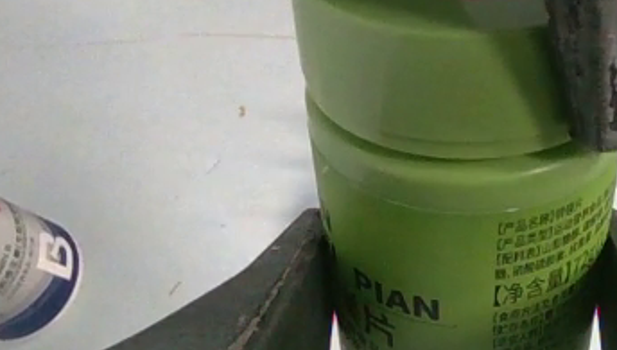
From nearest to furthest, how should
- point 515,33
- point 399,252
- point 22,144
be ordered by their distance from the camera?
point 515,33, point 399,252, point 22,144

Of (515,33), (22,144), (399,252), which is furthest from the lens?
(22,144)

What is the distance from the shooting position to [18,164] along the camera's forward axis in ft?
1.273

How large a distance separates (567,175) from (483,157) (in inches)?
0.51

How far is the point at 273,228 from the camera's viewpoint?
33.4cm

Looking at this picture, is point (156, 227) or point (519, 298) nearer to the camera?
point (519, 298)

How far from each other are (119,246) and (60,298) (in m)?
0.030

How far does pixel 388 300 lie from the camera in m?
0.119

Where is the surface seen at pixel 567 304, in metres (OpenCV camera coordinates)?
(0.041, 0.021, 0.118)

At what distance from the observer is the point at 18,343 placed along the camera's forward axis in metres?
0.353

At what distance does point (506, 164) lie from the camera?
9.6cm

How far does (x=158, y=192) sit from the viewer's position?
0.358 meters

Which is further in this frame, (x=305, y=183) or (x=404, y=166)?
(x=305, y=183)

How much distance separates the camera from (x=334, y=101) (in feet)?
0.333

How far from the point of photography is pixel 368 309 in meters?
0.124

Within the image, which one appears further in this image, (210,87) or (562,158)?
(210,87)

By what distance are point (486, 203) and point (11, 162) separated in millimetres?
329

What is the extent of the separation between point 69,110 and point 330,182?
11.81 inches

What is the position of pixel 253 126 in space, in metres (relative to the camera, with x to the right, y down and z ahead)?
(-0.022, -0.022, 0.355)

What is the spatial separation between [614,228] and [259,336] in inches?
2.56

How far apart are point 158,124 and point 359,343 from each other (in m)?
0.255

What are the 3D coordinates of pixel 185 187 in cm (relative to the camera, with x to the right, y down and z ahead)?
(-5.1, 0.5, 35.5)

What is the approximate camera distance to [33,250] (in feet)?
1.071
